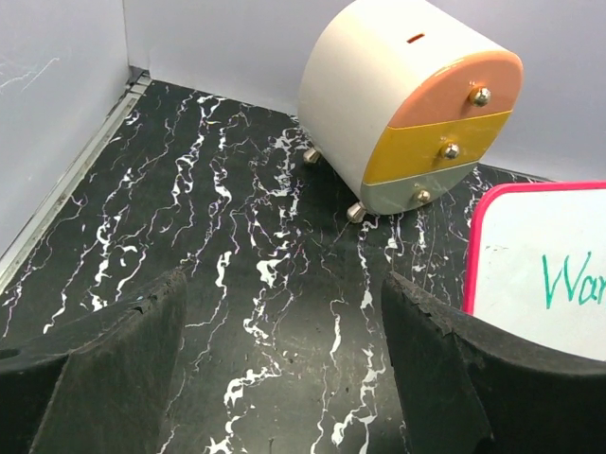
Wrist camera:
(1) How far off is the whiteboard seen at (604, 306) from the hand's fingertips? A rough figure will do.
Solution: 0.30 meters
